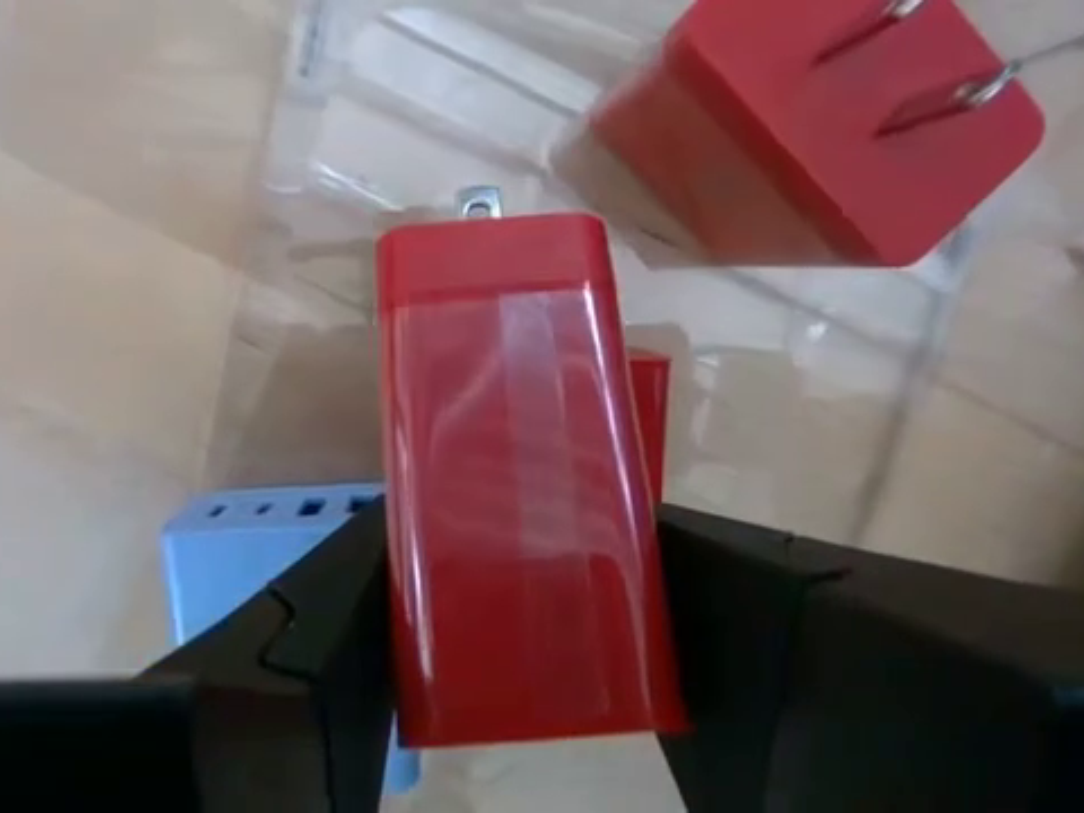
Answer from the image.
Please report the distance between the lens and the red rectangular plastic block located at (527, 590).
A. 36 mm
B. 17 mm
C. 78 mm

C

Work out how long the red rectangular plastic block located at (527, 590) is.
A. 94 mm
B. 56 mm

B

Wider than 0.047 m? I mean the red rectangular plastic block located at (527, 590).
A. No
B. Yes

A

